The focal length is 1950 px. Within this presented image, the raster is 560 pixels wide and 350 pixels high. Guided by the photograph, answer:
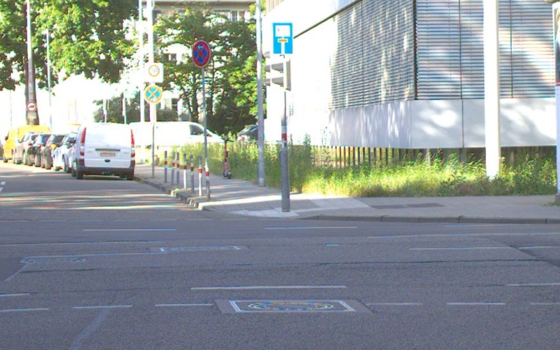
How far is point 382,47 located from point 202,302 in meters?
39.2

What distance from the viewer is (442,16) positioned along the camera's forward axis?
46943mm

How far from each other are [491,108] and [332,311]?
31.1 m

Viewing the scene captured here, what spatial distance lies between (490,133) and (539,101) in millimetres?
1421

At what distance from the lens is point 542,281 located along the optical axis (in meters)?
19.2

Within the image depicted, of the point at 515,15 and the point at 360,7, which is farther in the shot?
the point at 360,7

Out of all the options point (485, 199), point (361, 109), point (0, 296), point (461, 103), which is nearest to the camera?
point (0, 296)

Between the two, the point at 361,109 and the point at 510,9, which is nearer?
the point at 510,9

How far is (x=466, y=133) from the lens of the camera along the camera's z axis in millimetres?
46882

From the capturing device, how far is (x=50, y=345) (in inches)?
555

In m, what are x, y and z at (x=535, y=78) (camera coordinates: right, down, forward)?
(6.18, -2.33, 47.11)

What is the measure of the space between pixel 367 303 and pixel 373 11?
136 ft

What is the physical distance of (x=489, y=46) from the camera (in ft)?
154

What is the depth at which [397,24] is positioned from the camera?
174ft

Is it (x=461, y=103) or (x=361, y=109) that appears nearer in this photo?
(x=461, y=103)

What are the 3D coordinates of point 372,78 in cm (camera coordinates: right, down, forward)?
(279, -290, 5893)

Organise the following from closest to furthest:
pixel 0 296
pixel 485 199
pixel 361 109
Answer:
pixel 0 296
pixel 485 199
pixel 361 109

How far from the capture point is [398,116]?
52.7 m

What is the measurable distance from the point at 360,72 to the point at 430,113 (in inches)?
601

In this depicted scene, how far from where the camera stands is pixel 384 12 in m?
55.7

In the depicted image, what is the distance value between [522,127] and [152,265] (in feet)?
86.1

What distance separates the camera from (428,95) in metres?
47.5

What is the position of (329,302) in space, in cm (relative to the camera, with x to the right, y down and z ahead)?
(43, 112, 1714)
